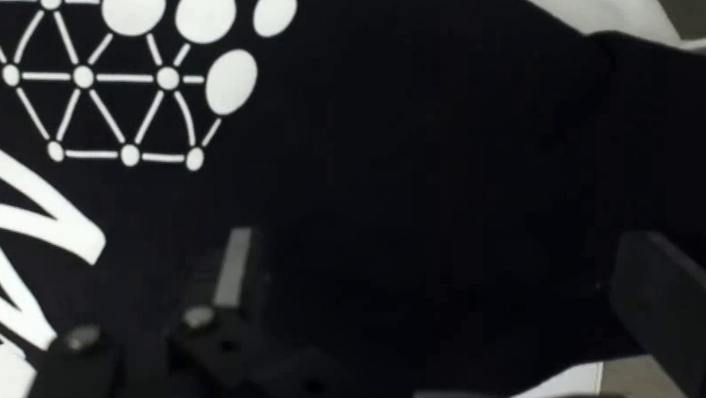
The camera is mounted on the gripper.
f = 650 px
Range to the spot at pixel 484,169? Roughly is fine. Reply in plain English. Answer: It's about 20 centimeters away.
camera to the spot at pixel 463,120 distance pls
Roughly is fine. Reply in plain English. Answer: The depth is 20 centimeters.
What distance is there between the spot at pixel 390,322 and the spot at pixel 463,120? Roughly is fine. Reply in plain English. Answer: Roughly 7 centimeters.
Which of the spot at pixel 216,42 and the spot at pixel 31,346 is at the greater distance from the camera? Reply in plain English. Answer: That would be the spot at pixel 31,346.
